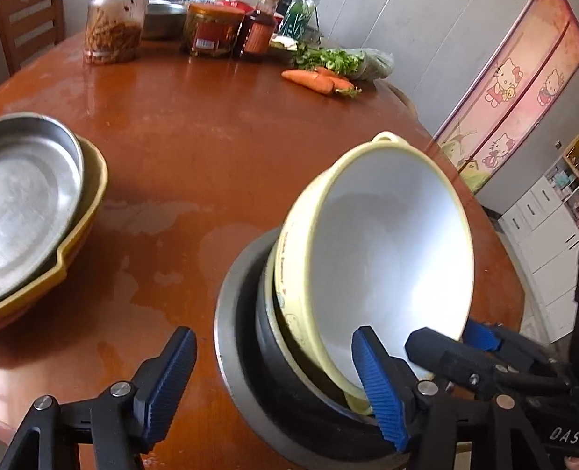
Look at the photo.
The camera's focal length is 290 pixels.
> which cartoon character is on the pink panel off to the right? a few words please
hello kitty
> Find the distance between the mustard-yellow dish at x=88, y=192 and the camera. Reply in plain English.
It's about 5.2 in away.
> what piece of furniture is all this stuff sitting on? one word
table
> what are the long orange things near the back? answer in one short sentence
they're carrots.
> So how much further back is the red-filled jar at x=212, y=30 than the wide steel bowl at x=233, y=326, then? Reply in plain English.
by 10.4 in
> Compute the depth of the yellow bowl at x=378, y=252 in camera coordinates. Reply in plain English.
About 6.0 in from the camera.
